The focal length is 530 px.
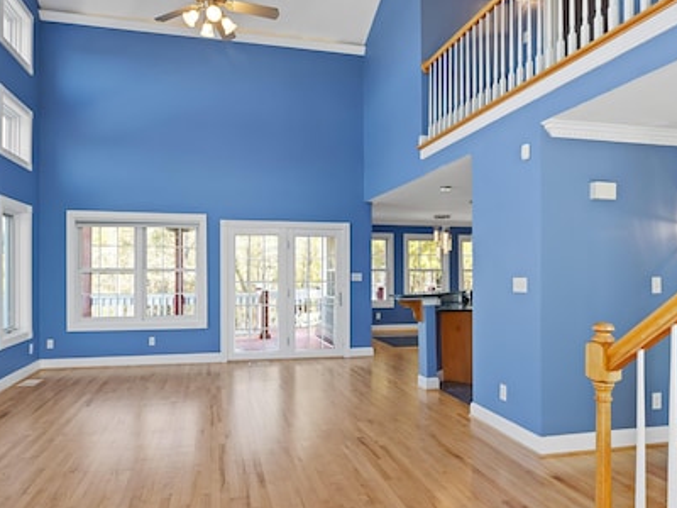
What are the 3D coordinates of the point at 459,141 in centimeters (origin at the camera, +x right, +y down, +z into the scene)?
(118, -110, 517)

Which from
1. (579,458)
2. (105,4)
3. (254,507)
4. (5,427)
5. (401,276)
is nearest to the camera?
(254,507)

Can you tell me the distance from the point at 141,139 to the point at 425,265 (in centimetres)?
703

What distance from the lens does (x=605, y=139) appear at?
395cm

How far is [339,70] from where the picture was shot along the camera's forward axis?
833 centimetres

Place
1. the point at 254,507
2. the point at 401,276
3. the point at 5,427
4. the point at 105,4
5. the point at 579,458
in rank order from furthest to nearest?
1. the point at 401,276
2. the point at 105,4
3. the point at 5,427
4. the point at 579,458
5. the point at 254,507

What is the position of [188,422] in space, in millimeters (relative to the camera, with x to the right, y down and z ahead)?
(-1321, 1486, 4754)

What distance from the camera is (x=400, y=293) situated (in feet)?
40.0

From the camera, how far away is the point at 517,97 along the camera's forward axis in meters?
4.10

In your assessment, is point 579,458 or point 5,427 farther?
point 5,427

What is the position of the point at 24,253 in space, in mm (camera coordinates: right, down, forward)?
(-4055, -15, 6952)

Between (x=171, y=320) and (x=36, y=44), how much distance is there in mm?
4166

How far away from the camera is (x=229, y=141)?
7.97 meters

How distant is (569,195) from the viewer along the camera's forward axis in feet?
12.9

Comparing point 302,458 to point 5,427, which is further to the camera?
point 5,427

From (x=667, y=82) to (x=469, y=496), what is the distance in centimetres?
263

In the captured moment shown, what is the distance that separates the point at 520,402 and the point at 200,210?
5373 mm

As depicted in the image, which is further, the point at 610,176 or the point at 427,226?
the point at 427,226

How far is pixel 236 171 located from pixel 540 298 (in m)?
5.31

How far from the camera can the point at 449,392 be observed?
5.85 meters

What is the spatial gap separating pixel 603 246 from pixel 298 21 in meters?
5.73

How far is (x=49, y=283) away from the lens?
7.36 m

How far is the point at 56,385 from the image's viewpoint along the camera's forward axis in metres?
6.35
